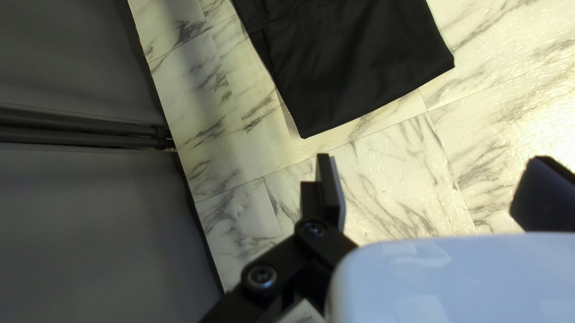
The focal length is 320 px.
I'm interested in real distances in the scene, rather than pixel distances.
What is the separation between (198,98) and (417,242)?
62.6cm

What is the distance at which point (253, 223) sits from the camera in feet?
2.020

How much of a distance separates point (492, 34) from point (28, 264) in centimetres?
69.0

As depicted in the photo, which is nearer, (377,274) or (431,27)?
(377,274)

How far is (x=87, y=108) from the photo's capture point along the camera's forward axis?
530 millimetres

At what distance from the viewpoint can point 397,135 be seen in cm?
53.5

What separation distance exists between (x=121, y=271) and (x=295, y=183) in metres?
0.306

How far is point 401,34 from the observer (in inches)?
20.39

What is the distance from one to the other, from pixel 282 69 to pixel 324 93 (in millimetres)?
91

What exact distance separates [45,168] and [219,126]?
29.0 centimetres

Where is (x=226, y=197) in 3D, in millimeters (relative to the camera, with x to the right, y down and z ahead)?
(-121, 56, 631)

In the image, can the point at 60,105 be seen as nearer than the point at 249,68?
Yes

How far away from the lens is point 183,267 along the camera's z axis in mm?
583

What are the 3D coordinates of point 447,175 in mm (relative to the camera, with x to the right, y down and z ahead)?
(252, 10, 514)

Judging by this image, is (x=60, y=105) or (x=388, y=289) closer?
(x=388, y=289)

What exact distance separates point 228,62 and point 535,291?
2.057ft

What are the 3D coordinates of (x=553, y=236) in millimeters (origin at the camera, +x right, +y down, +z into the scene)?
(64, 16, 78)

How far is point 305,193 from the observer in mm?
127

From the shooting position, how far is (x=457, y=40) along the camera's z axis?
1.658 ft

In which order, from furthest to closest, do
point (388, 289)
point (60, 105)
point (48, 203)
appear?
point (60, 105)
point (48, 203)
point (388, 289)

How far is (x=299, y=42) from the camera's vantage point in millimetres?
571

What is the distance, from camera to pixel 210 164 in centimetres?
63.9

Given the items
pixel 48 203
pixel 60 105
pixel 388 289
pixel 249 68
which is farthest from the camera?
pixel 249 68
